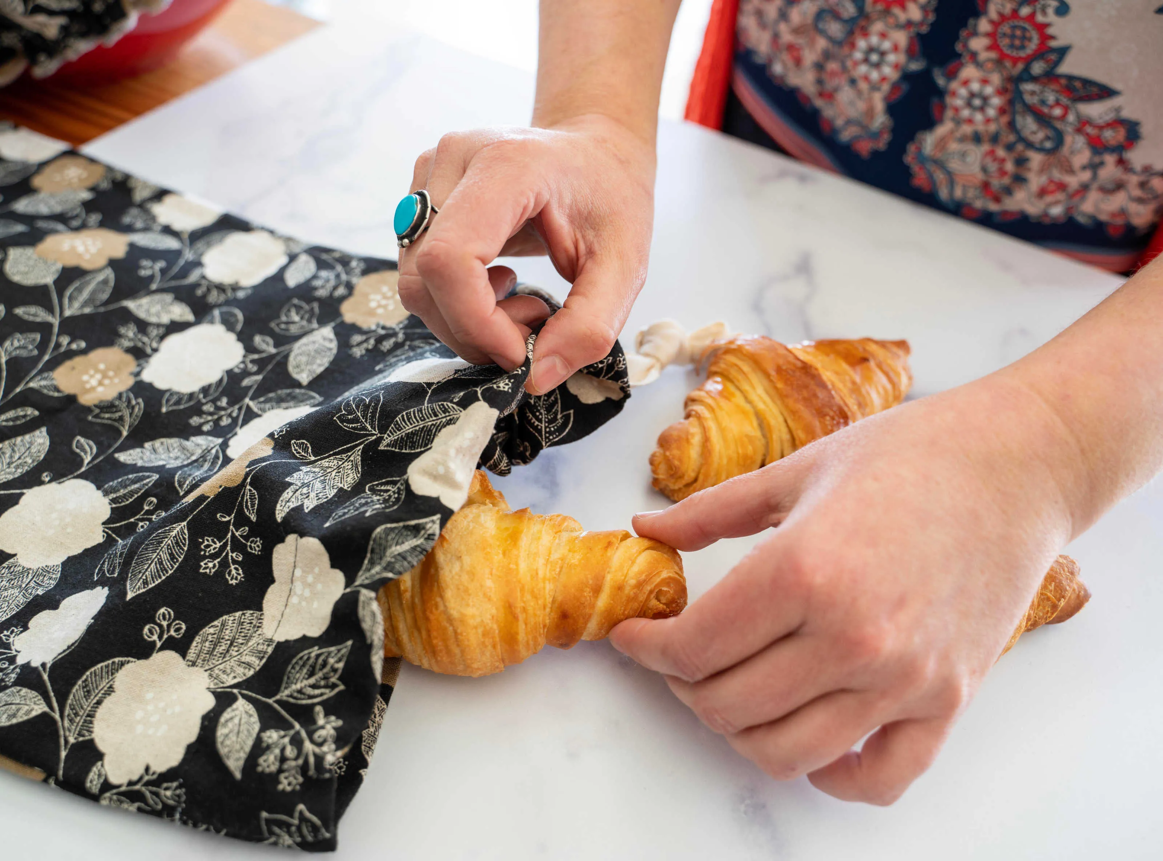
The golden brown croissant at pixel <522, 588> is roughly 5.9 centimeters across.
